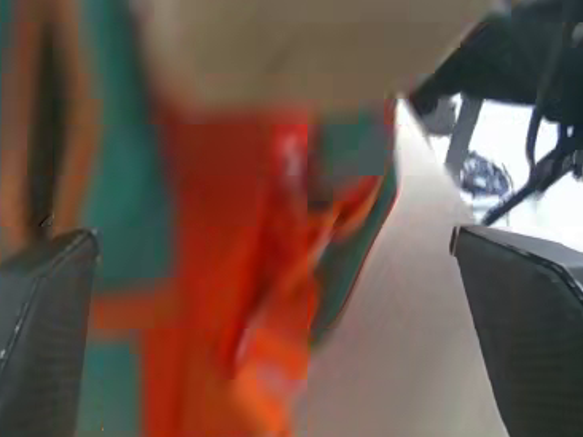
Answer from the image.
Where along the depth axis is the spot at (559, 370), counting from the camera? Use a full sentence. The distance from the camera to the spot at (559, 370) is 0.078 m.
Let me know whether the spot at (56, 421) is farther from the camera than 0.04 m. yes
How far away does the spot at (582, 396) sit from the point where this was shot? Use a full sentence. The spot at (582, 396) has a depth from the camera of 0.074 m.
